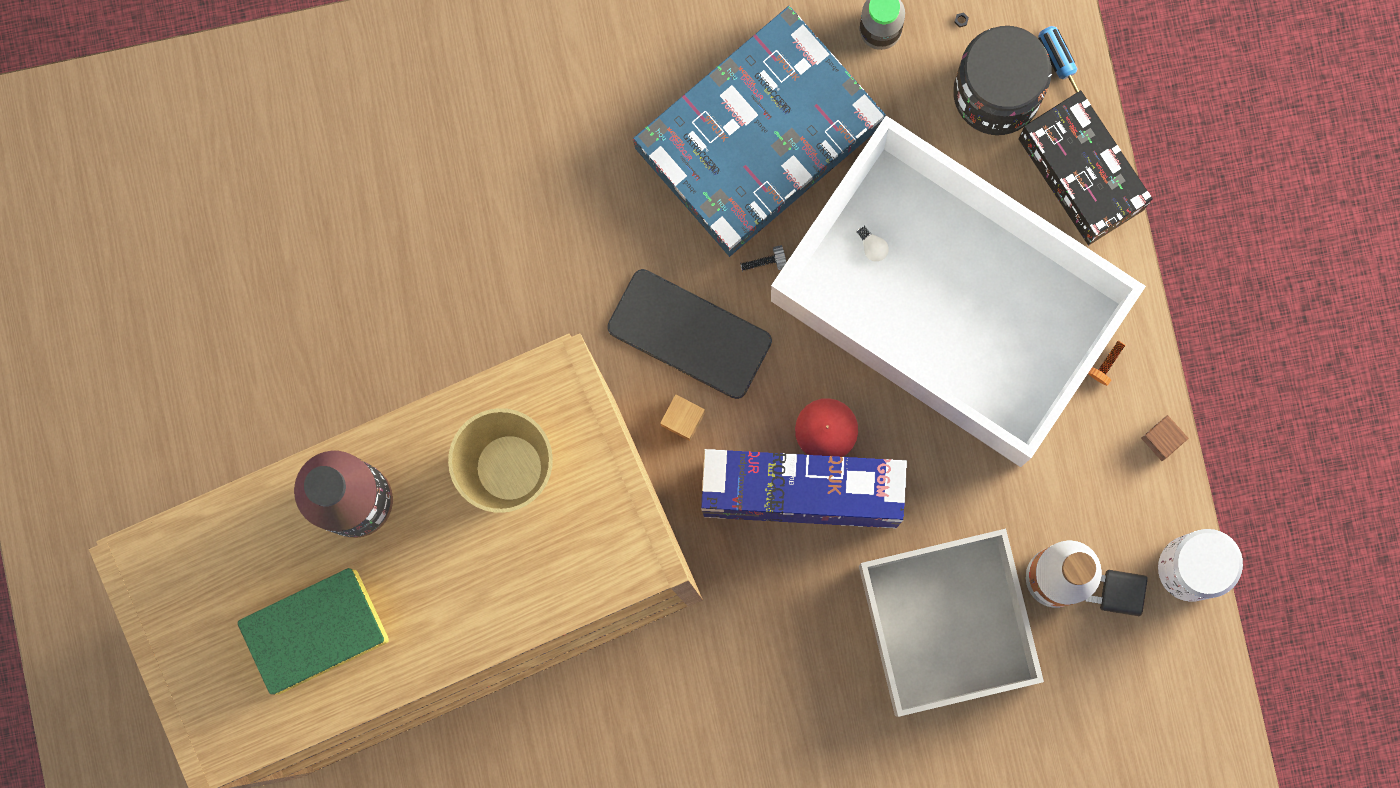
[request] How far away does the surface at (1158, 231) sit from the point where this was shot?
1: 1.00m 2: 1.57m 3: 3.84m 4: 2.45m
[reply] 3
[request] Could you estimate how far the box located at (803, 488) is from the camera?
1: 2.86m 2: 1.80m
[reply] 1
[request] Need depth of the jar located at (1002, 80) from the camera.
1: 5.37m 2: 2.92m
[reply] 2
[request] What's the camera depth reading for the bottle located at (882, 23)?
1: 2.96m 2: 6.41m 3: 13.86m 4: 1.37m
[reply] 1
